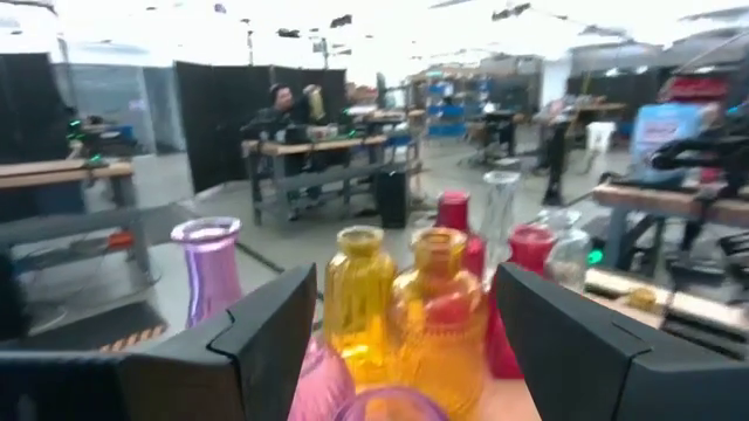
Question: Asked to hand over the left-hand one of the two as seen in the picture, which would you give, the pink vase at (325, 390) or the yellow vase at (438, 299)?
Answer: the pink vase

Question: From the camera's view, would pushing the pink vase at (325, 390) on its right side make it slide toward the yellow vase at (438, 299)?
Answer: no

